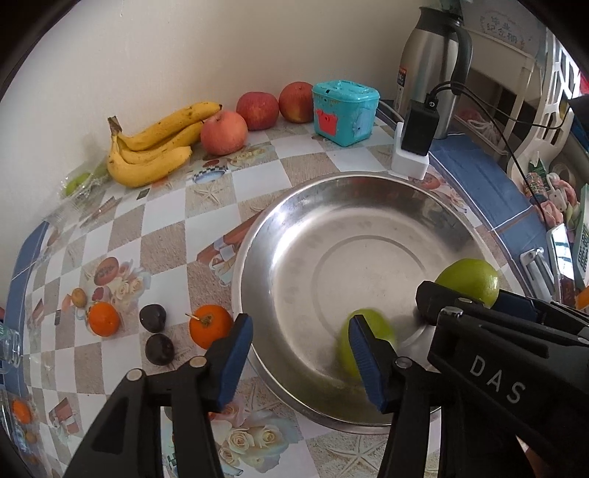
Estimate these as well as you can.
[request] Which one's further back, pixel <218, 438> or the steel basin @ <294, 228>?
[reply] the steel basin @ <294, 228>
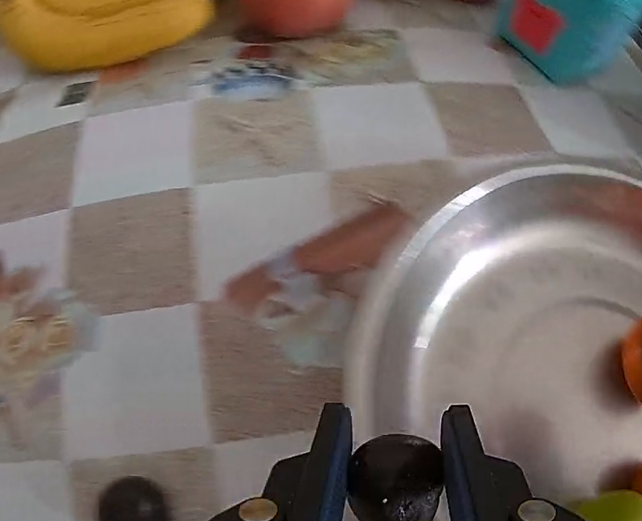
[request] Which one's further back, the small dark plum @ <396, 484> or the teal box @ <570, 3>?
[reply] the teal box
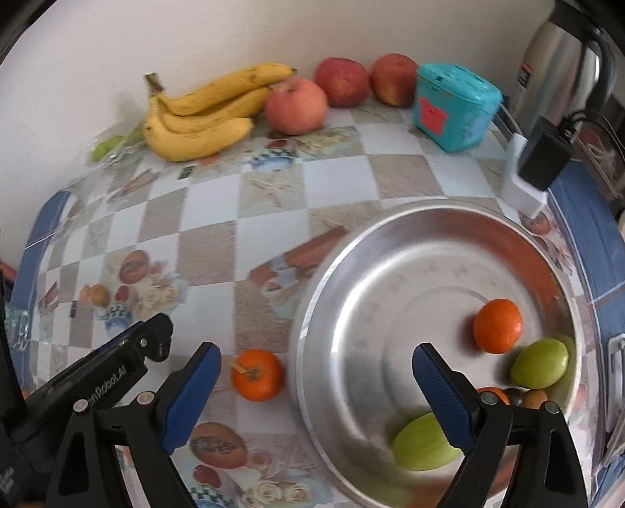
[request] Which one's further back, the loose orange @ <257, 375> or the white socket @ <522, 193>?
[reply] the white socket
